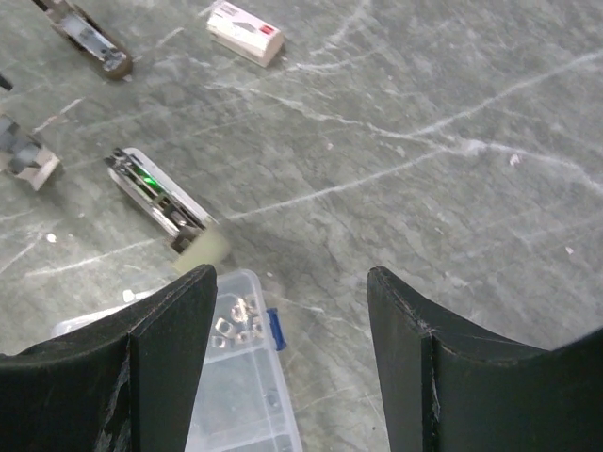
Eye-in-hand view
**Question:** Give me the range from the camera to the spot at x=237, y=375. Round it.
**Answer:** Looks like 0.25 metres.

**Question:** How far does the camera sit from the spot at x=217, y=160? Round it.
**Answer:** I'd estimate 0.32 metres.

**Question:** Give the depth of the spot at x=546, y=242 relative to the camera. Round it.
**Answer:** The spot at x=546, y=242 sits about 0.30 metres away.

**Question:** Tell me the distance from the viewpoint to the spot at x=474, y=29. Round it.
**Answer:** Close to 0.33 metres.

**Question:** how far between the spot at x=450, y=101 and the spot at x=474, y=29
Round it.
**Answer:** Looks like 0.07 metres.

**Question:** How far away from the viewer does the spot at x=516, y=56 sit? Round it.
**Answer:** The camera is 0.32 metres from the spot at x=516, y=56.

